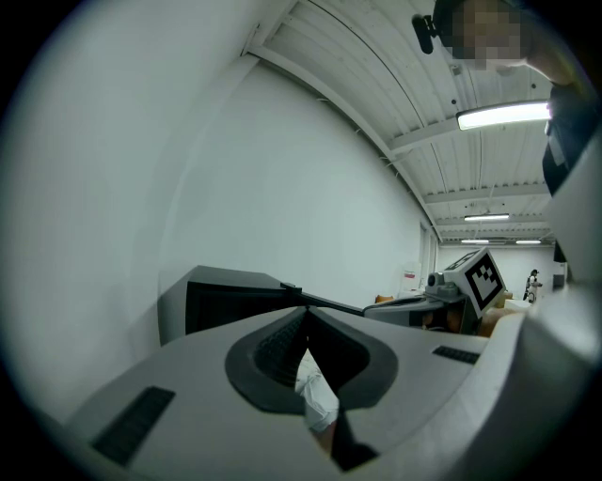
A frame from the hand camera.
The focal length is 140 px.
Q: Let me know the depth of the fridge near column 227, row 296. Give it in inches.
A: about 15.7 inches
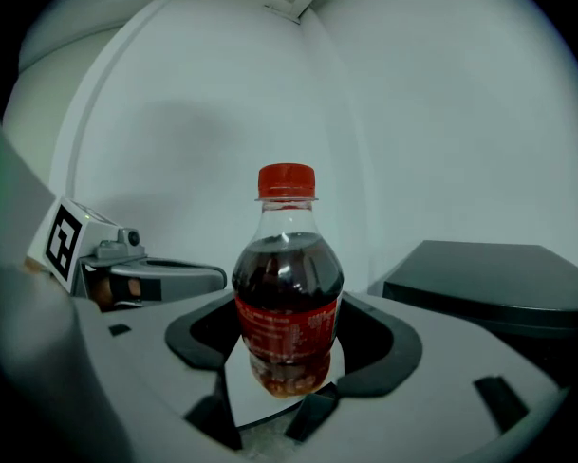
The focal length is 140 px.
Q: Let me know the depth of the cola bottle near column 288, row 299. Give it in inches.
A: about 2.1 inches
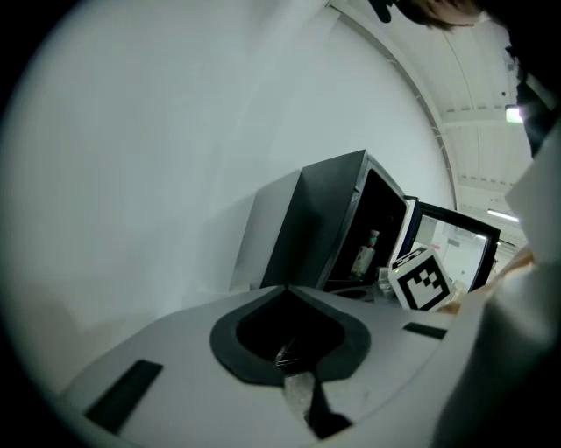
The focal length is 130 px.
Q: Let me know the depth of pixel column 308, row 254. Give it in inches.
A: about 15.5 inches
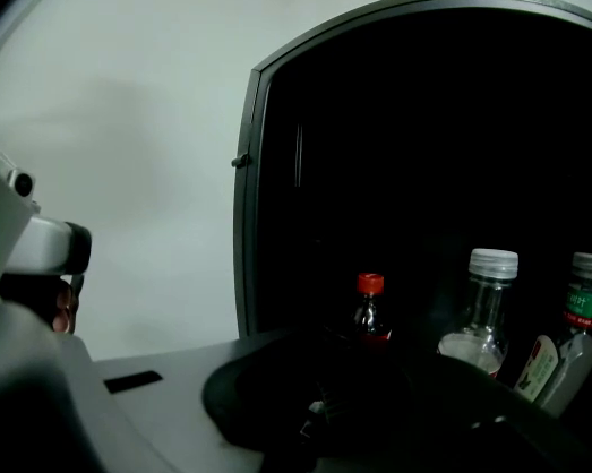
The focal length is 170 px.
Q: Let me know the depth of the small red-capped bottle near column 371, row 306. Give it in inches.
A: about 6.3 inches
